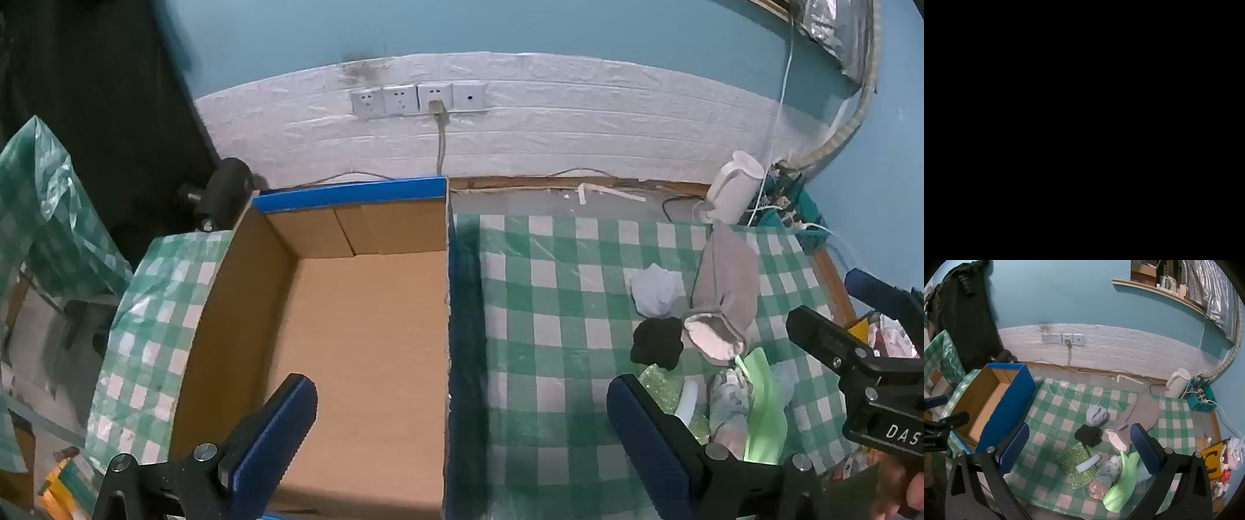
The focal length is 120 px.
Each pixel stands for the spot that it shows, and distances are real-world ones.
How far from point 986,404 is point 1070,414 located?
36.0 centimetres

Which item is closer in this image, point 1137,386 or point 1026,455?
point 1026,455

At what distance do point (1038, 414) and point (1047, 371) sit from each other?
2.554ft

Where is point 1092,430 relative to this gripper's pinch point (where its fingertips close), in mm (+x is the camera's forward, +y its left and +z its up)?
(177, -32, -70)

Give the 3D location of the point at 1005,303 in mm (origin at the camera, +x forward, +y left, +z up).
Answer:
(687, 596, 698)

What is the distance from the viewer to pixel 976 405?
36.9 cm

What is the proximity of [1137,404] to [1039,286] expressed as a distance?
885 millimetres

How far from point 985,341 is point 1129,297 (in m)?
1.158

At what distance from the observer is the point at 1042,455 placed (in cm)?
28.9

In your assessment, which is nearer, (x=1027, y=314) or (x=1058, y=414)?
(x=1058, y=414)

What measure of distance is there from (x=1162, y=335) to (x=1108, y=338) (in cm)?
38.9

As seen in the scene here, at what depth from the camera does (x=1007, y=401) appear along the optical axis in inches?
11.56

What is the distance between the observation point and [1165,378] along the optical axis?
885 mm

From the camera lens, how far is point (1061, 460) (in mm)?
278

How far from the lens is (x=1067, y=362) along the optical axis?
1.038 m

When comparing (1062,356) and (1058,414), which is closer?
(1058,414)

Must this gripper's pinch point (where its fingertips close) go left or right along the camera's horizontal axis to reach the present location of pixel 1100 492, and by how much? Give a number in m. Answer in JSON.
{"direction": "right", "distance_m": 0.045}

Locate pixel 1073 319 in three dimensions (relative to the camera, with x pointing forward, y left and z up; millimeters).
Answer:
(745, 40, 472)

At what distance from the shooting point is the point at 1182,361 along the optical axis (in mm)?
711

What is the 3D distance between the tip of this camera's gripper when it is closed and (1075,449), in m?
0.210

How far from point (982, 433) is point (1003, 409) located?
9.2 centimetres

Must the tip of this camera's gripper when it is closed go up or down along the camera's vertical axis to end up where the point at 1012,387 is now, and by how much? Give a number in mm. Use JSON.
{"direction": "up", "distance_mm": 43}

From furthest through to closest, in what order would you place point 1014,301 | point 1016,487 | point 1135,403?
point 1014,301 > point 1135,403 > point 1016,487

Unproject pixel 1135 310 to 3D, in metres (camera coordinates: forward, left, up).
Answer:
(0.583, -0.346, 0.488)

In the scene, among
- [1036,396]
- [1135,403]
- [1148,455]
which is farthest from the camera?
[1036,396]

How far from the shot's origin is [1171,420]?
1.085 feet

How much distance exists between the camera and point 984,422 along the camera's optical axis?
0.354m
